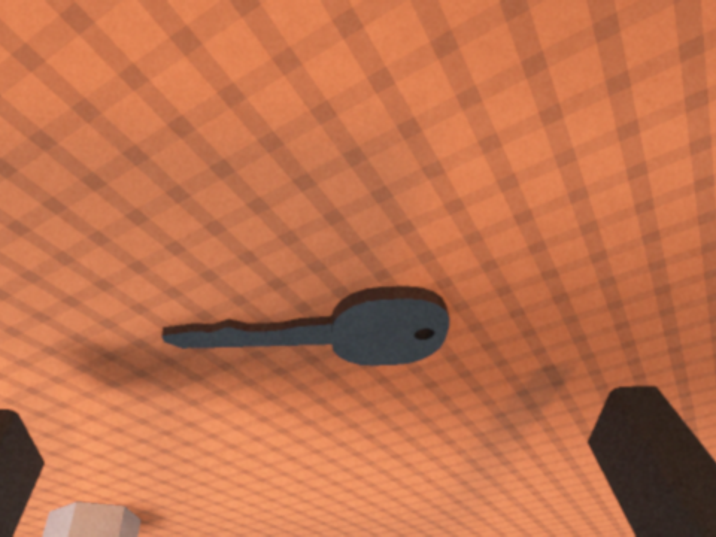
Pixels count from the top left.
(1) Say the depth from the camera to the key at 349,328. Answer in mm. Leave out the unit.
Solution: 100
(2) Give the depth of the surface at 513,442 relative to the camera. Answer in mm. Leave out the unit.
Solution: 153
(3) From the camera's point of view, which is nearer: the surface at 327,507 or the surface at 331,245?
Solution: surface at 331,245
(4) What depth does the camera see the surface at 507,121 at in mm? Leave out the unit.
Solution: 72
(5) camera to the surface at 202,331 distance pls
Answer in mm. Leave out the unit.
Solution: 98
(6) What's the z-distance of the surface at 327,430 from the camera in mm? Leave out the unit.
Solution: 139
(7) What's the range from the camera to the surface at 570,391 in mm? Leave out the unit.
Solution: 132
